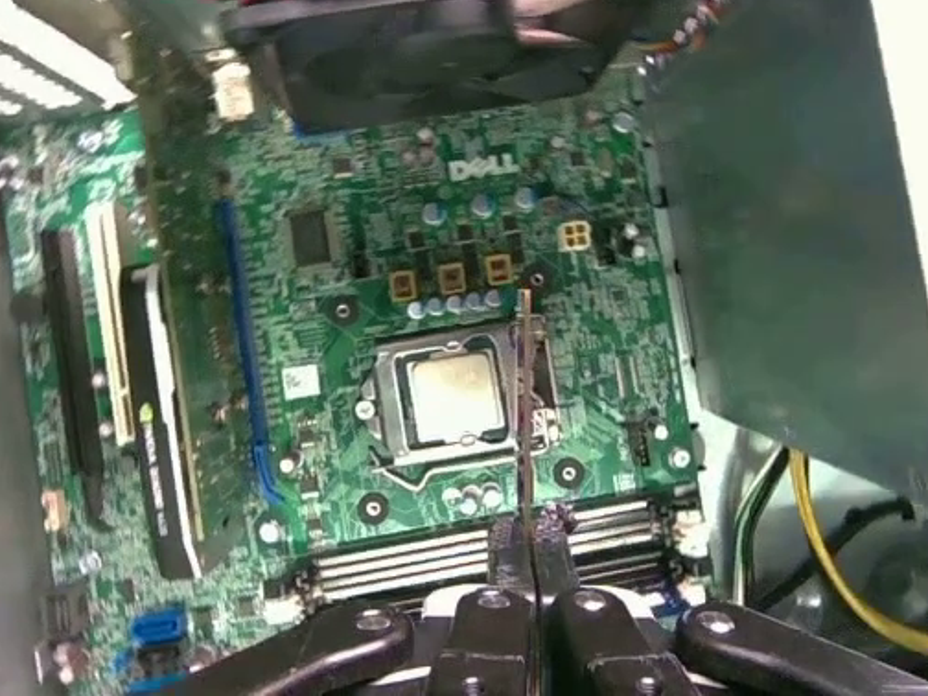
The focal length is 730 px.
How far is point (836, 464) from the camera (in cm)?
19.1
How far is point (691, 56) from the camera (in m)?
0.245
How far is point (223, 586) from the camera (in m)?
0.269
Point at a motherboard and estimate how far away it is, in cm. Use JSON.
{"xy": [273, 347], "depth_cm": 27.5}
